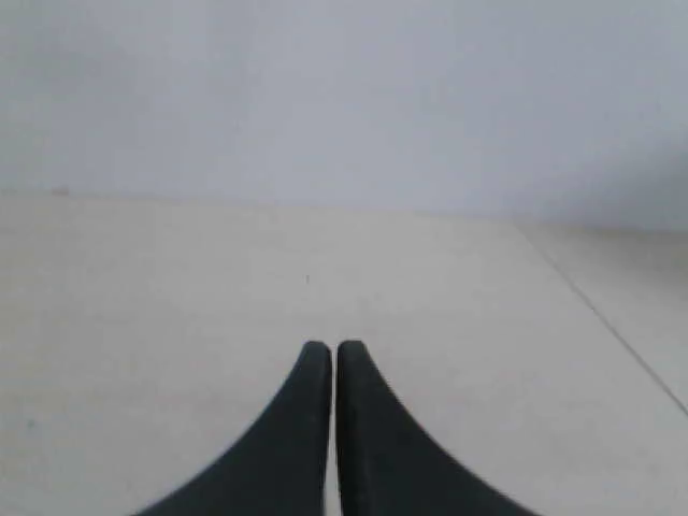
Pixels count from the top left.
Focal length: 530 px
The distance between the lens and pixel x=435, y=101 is 63.5 cm.
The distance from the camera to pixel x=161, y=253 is 56.4 cm.
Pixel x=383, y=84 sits 61.9 cm from the camera.
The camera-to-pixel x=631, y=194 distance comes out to 72.2 cm.
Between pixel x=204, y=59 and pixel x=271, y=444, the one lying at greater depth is pixel x=204, y=59.
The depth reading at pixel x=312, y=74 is 60.6 cm.
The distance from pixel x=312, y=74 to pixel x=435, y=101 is 15.1 cm.
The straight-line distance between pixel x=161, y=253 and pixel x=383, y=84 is 31.3 cm.
